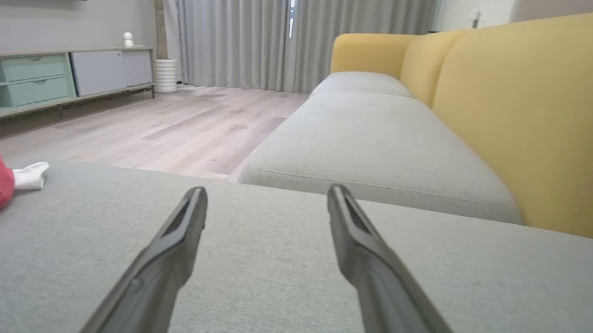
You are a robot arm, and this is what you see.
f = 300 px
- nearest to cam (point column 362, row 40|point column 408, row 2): Point column 362, row 40
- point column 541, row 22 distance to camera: 0.8 m
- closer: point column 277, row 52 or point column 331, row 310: Point column 331, row 310
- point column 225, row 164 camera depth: 1.5 m
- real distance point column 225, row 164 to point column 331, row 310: 1.3 m
